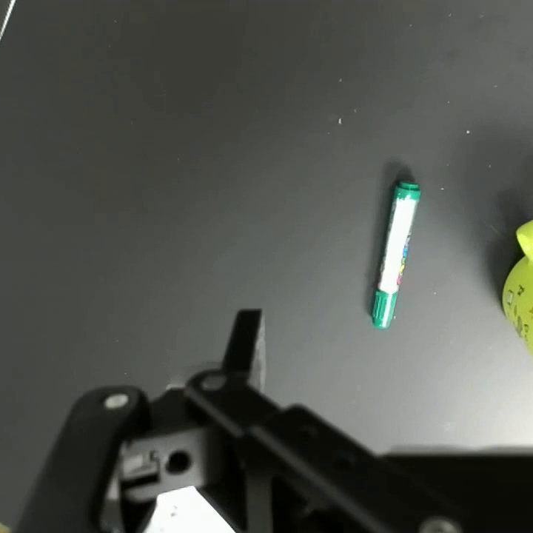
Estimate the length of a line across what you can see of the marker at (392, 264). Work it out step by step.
Physical size ≈ 11.9 cm
Edges: (381, 329), (408, 181)
Size in pixels = √((408 - 381)² + (329 - 181)²) = 150 px
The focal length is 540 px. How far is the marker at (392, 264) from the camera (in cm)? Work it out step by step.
Distance from the camera = focal length · physical size / size in pixels = 540 · 11.9 / 150 = 42.8 cm
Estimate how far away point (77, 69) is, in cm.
41.6
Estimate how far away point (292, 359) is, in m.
0.47
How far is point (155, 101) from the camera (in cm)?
41.7
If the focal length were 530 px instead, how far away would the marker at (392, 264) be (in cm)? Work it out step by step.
Distance from the camera = focal length · physical size / size in pixels = 530 · 11.9 / 150 = 42.0 cm
